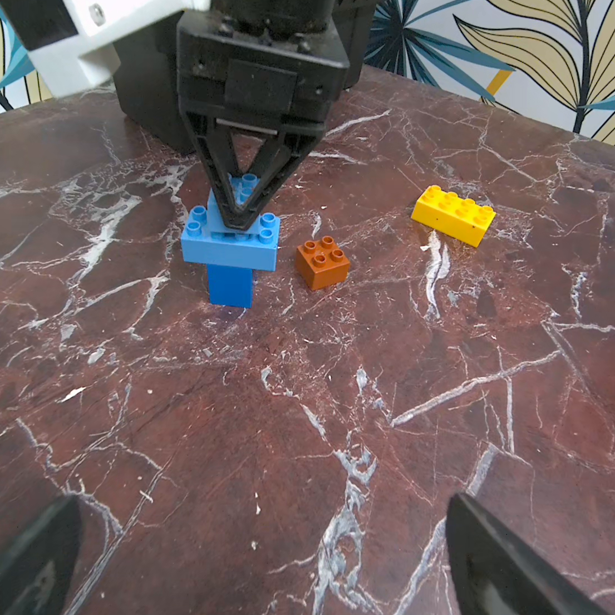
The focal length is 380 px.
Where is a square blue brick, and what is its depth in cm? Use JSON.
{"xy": [229, 279], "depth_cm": 26.8}
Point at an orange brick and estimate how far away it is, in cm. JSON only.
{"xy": [321, 262], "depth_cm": 28.7}
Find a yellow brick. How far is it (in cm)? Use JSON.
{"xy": [444, 211], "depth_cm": 34.2}
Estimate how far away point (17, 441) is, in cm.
21.5
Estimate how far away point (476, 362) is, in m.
0.260
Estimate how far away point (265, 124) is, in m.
0.165
